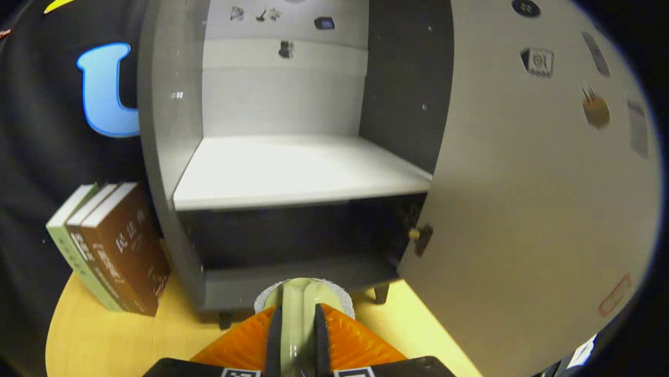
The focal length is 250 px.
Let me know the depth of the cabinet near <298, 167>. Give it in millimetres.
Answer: Depth: 340 millimetres.
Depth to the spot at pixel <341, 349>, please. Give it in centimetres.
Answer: Roughly 8.4 centimetres from the viewpoint.
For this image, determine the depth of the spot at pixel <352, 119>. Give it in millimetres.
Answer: Approximately 559 millimetres.
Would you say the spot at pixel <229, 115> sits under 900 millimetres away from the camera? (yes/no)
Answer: yes
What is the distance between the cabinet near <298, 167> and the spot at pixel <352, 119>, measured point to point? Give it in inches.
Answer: Somewhere around 11.2 inches.
